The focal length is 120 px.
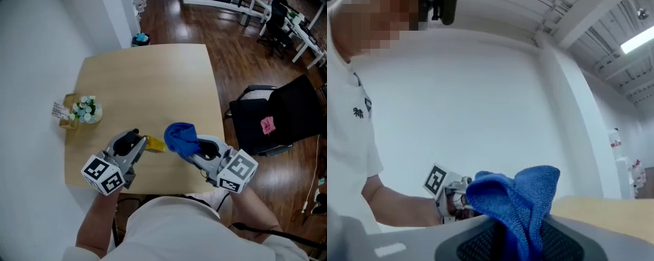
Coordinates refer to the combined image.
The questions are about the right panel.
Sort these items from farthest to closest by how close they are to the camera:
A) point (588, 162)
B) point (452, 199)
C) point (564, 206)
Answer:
point (588, 162), point (564, 206), point (452, 199)

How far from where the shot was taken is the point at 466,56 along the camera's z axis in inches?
48.57

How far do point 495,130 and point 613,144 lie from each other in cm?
169.1

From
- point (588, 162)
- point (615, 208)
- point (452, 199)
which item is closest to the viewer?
point (452, 199)

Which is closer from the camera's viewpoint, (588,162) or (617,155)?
(588,162)

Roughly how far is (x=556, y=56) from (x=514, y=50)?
0.540 meters

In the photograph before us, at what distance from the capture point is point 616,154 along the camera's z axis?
1064 mm

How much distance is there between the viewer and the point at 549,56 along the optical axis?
53.82 inches

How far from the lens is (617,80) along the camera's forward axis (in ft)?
7.943

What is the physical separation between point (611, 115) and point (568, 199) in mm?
2586

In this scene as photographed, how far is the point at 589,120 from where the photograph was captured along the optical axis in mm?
995

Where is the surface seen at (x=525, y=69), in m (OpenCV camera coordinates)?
(0.380, -0.751, 1.363)

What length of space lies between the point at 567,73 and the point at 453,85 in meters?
1.242

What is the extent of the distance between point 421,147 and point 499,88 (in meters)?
0.831

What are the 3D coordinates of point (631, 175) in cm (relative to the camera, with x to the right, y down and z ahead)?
(205.2, 57.3, 88.2)

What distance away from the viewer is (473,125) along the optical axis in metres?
0.958

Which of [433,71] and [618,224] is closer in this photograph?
[618,224]

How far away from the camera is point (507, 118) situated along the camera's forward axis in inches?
41.12

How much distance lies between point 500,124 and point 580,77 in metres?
1.327

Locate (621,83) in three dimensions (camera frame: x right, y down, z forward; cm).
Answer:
(428.5, -197.6, 254.7)

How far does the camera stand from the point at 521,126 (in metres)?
1.045

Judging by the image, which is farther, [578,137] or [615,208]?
[578,137]

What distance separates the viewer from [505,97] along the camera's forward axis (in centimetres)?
112.9
